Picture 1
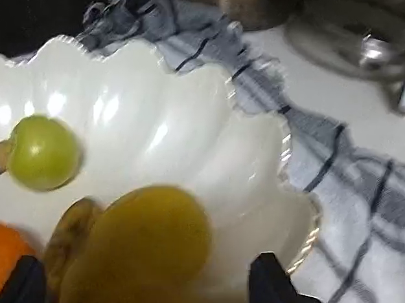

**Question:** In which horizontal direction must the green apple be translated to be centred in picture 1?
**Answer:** Right

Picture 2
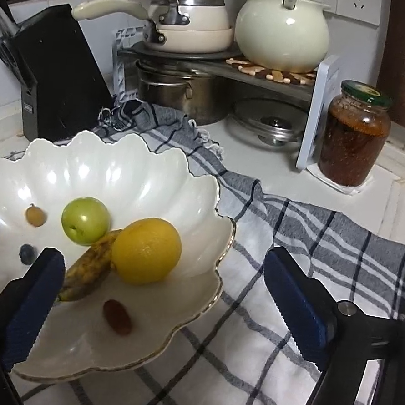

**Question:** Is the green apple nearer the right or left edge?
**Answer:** Left

